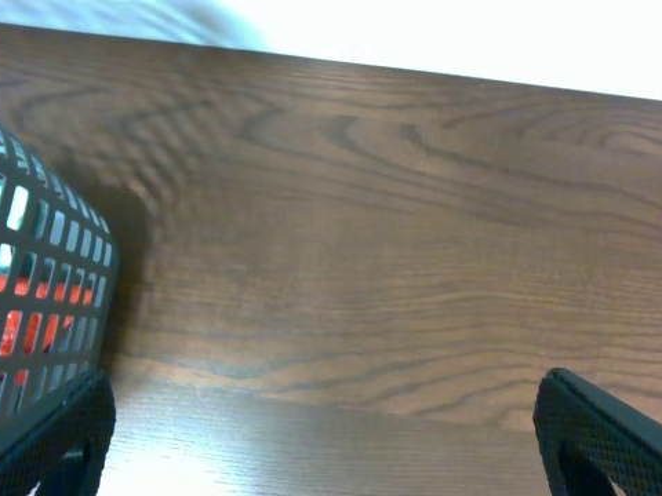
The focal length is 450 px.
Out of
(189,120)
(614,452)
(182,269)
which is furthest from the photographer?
(189,120)

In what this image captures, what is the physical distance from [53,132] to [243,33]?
0.750 feet

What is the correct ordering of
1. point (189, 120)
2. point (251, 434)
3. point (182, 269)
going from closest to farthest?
point (251, 434) < point (182, 269) < point (189, 120)

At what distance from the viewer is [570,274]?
0.441 m

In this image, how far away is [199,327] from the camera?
1.402 feet

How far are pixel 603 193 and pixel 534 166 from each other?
0.246 ft

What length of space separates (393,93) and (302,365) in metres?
0.301

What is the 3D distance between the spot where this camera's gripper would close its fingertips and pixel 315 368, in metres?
0.334

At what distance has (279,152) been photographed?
0.468m

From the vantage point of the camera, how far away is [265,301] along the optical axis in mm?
433

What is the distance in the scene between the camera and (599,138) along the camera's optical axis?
1.554 feet

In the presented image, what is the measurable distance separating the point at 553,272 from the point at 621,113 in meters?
0.197

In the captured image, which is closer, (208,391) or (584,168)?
(208,391)

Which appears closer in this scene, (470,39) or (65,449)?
(65,449)

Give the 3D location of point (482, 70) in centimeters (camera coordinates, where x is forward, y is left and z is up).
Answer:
(47.9, -16.2, 19.0)

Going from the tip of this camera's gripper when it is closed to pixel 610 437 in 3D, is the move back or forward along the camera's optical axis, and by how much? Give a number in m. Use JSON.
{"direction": "back", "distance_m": 0.025}

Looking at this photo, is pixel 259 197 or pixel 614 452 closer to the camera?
pixel 614 452

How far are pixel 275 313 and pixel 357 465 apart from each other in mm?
156

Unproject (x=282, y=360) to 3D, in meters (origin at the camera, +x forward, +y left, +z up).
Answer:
(0.421, 0.046, -0.106)

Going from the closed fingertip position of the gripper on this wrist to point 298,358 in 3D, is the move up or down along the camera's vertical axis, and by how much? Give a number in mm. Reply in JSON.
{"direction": "down", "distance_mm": 70}

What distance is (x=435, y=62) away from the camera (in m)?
0.476

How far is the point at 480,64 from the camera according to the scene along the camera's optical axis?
1.532ft

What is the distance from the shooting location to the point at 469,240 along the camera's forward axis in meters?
0.448

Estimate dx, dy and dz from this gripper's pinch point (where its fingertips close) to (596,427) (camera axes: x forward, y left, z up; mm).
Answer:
(-22, -44, 5)

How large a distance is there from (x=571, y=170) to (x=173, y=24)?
0.446m

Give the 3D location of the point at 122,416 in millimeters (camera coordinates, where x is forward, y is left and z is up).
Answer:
(89, 42, -34)

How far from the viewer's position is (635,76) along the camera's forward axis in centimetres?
45.3
